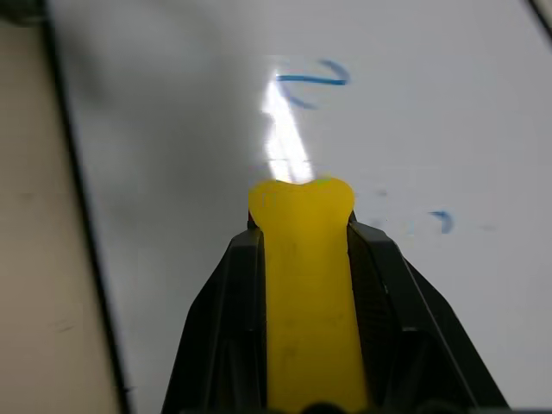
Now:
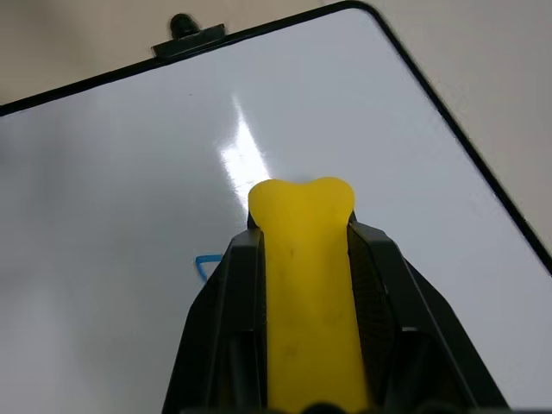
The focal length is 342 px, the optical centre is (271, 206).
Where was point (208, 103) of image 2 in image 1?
out of view
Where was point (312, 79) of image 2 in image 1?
out of view
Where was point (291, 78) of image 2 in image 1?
out of view
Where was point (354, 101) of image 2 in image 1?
out of view
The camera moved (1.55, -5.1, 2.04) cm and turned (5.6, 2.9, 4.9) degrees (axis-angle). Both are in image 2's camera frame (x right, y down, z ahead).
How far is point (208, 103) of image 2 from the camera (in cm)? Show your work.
Same point in image 1: out of view, so can't triangulate
Depth ≈ 13.3 cm
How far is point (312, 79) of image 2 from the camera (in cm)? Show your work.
Same point in image 1: out of view, so can't triangulate
Depth ≈ 13.9 cm
